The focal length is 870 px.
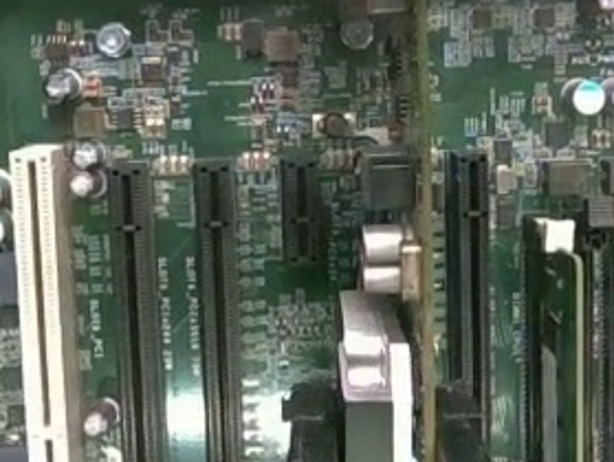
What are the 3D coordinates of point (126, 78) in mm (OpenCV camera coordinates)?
(-44, -38, 211)

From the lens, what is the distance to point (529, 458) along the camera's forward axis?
0.230m

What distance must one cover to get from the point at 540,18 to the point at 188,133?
3.63 inches

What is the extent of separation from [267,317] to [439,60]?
3.05 inches

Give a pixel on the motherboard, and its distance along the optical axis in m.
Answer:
(245, 161), 0.215 m

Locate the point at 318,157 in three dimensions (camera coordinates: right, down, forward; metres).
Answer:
(0.003, -0.019, 0.215)

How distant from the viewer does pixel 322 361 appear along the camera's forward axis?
8.84 inches

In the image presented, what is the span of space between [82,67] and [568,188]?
0.406 ft

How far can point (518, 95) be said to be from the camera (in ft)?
0.701

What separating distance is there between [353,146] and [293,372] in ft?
0.194

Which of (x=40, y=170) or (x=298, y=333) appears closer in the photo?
(x=40, y=170)

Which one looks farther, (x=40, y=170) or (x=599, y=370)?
(x=599, y=370)

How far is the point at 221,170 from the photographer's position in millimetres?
211

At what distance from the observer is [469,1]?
0.209 meters

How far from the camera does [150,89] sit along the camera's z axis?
212 mm

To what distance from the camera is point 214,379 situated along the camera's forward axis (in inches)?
8.81

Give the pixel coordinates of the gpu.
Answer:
(377, 379)

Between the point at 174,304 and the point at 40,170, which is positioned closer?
the point at 40,170

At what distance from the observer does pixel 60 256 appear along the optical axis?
8.27 inches
